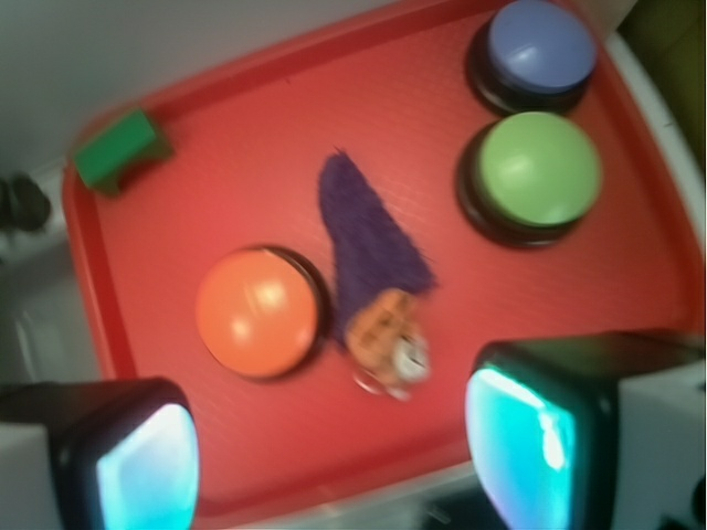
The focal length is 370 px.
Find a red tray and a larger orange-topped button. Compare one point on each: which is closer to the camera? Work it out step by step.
Red tray: pixel (371, 85), depth ≈ 26.8 cm
Larger orange-topped button: pixel (259, 300), depth ≈ 21.5 cm
Comparison: 21.5 < 26.8
Answer: larger orange-topped button
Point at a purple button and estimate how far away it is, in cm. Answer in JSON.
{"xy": [541, 46], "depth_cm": 22.1}
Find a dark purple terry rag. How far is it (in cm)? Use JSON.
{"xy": [377, 258], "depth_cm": 23.2}
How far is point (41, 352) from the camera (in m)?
0.261
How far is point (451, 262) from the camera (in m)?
0.244
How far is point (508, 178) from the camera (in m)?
0.212
